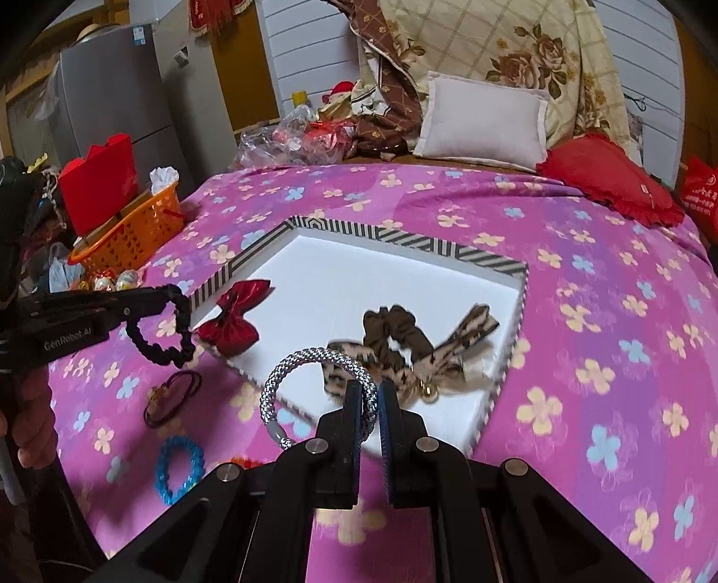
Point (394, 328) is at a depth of 23.8 centimeters.
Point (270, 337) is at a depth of 28.3 centimeters.
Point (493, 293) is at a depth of 28.1 centimeters.
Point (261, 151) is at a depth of 84.5 centimeters.
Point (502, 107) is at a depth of 68.8 centimeters.
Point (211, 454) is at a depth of 19.1 centimeters.
